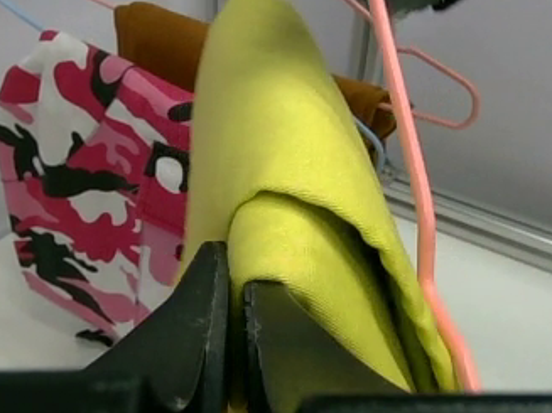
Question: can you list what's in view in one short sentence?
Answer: there's a yellow-green cloth, a pink camo garment, a brown cloth, some hangers and the dark gripper fingers.

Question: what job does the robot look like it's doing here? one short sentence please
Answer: it seems to be handling clothes on a hanging rack.

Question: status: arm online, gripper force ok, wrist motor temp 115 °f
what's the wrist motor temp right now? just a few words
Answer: 115 °f

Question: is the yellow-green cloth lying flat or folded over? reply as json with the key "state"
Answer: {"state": "folded over"}

Question: What's the camera's distance to the camouflage garment at (86,193)? Use m. A rough figure will do.
Answer: 0.54 meters

